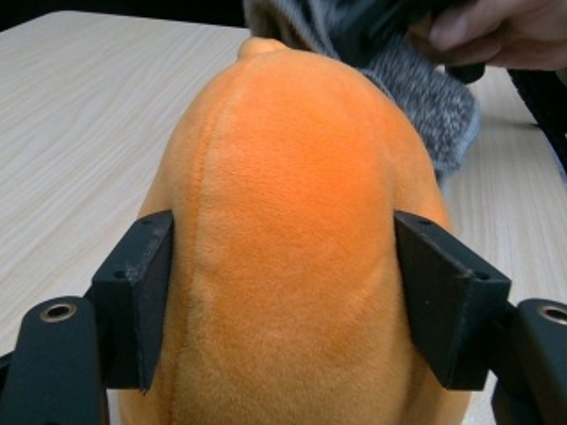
> Nearer to camera: the spot at pixel [38, 57], or the orange plush toy located at [287, 220]?
orange plush toy located at [287, 220]
> depth from camera for the spot at pixel [286, 192]
Answer in cm. Roughly is fine.
8
> Depth of the spot at pixel [461, 176] minus depth of the spot at pixel [174, 390]? Answer in cm. Roughly is fine.
20
> What distance separates the spot at pixel [96, 25] from the orange plush toy located at [287, 220]? Answer in cm. Roughly is fine.
53
> Tell me if the spot at pixel [96, 25] is beyond 30 centimetres from the camera. Write 1 for yes and 0 for no.
1
> Estimate depth: the spot at pixel [151, 360]. Answer in cm. Roughly is fine.
7
> Let me know the depth of the spot at pixel [149, 303]. Answer in cm. Roughly is fine.
7
